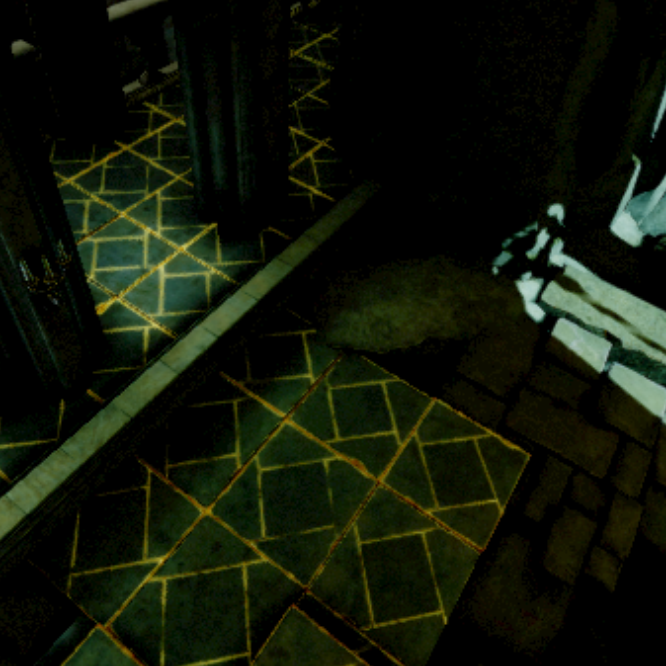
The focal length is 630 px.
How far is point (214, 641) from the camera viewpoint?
5.62m

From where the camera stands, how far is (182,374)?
21.7 ft

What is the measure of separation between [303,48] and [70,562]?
881cm

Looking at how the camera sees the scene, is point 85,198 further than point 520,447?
Yes

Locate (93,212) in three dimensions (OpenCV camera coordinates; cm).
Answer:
(-299, -156, 808)

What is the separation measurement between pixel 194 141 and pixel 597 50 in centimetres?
480

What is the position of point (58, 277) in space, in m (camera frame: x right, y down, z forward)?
(-2.13, -0.47, 5.12)

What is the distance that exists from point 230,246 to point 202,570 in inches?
142

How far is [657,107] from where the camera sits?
40.8 feet

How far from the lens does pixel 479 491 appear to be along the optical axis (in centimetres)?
644

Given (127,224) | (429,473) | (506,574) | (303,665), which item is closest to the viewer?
(303,665)

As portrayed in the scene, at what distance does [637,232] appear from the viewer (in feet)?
31.1

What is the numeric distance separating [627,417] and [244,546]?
421 centimetres

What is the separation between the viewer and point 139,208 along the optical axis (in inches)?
322

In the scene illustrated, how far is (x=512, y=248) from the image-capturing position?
26.4ft

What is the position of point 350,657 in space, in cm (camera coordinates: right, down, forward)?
(17, 246, 548)

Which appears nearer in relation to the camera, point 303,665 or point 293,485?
point 303,665

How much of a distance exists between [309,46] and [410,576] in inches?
354

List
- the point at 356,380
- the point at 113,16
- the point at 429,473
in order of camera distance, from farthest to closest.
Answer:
the point at 113,16
the point at 356,380
the point at 429,473

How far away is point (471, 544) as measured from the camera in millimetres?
6144

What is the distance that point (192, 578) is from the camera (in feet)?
19.3

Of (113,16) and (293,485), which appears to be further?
(113,16)

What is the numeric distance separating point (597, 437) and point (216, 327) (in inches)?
168
